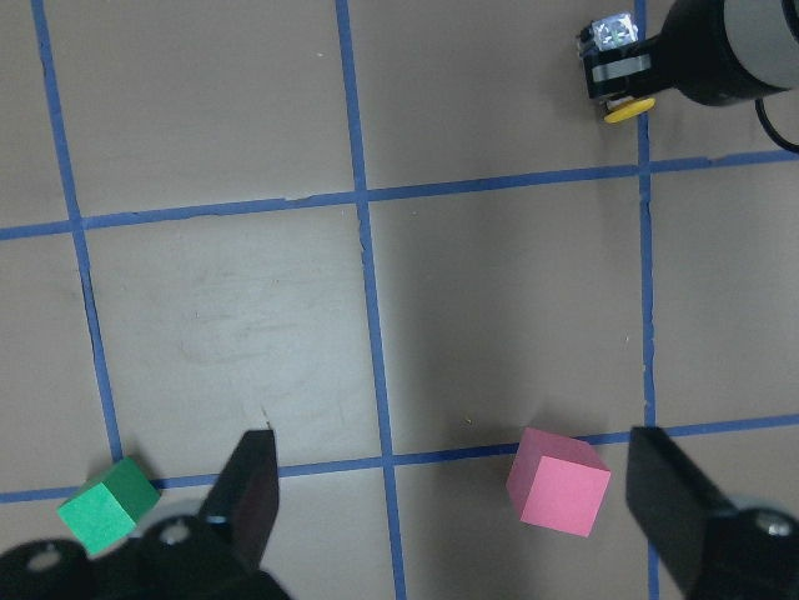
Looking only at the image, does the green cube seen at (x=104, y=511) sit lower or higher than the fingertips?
lower

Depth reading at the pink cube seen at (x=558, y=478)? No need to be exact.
about 472 mm

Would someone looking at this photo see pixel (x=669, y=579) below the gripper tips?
yes

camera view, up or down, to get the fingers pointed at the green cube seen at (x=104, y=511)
down

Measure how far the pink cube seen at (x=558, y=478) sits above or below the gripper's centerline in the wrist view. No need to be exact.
169 mm down

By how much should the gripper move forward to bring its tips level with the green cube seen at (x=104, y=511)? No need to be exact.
about 276 mm

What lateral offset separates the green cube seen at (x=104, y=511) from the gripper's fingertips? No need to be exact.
268 mm left

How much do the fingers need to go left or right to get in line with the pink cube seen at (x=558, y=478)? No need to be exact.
103 mm right

